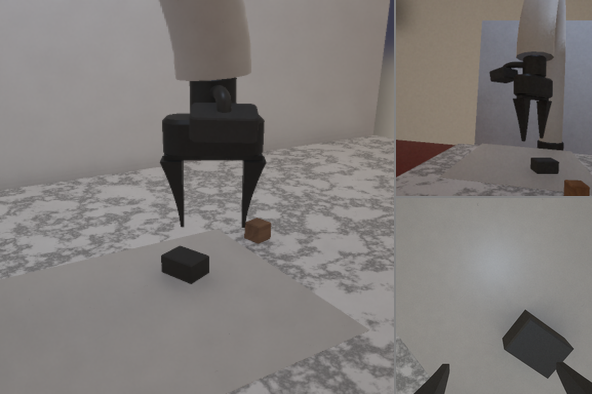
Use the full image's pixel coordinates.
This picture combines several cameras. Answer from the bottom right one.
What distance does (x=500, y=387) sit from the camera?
21.7 cm

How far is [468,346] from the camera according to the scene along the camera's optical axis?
0.674ft

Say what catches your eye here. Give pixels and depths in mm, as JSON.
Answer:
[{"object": "block", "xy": [536, 344], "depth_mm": 179}]

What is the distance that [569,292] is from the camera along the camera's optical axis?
0.20 m

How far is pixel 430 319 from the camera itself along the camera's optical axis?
198mm

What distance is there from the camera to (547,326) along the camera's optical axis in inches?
7.67

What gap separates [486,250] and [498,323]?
69 millimetres

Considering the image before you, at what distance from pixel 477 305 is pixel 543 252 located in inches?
2.99

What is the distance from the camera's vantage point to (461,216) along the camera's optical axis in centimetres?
17.9

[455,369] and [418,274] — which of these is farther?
[455,369]

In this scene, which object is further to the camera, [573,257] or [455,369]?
[455,369]

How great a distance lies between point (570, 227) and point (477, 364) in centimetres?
15.4

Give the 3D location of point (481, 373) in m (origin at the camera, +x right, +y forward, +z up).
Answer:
(-0.013, 0.212, -0.077)

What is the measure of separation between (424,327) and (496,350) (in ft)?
0.24

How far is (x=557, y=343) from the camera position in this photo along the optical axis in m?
0.18

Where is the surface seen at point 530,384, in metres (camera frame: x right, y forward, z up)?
(0.037, 0.217, -0.090)

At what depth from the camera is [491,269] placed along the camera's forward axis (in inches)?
7.47
